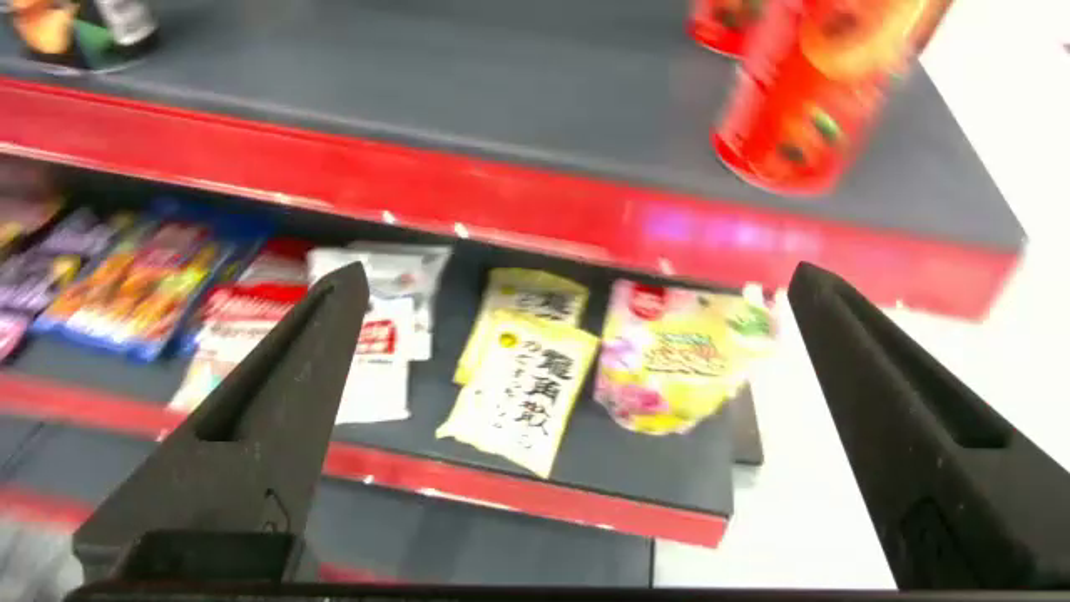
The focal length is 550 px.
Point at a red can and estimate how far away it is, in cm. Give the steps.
Position in the image: (833, 47)
Edges: (754, 33), (878, 110)
Apparent size = √((878 - 754)² + (110 - 33)²) = 146 px
True size ≈ 6.4 cm
Distance from the camera = focal length × true size / apparent size = 550 × 6.4 / 146 = 24.1 cm
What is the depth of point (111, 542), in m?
0.06
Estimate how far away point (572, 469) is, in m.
0.63
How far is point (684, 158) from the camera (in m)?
0.29
